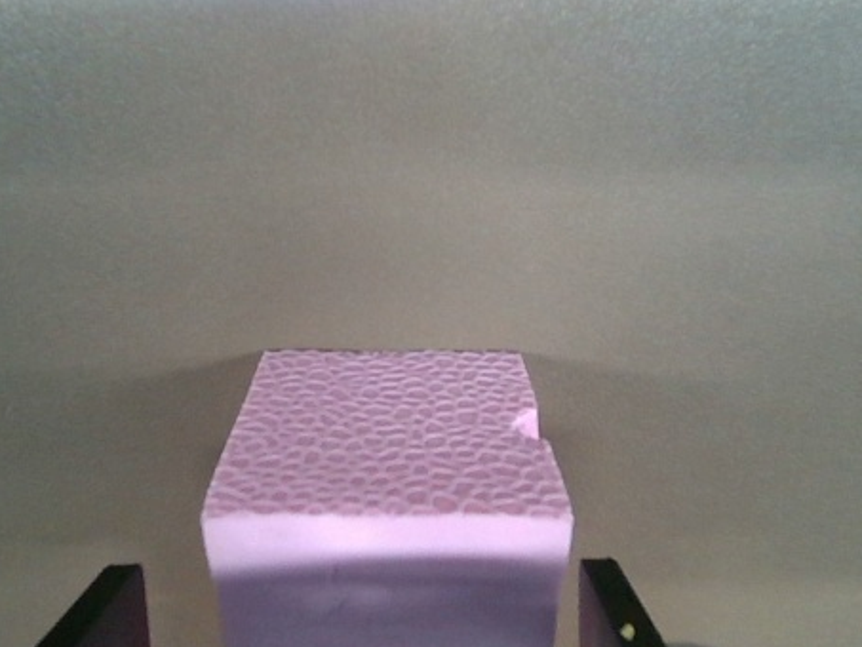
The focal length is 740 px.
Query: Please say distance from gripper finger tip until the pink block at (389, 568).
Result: 0.049 metres
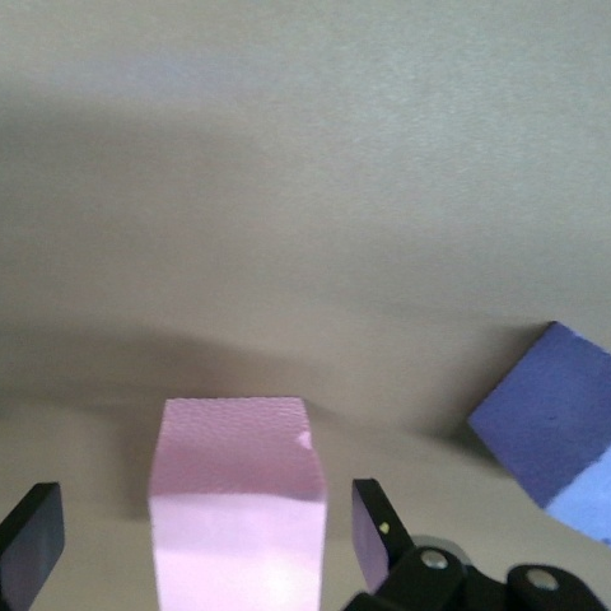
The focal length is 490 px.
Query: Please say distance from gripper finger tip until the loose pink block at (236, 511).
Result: 0.013 metres
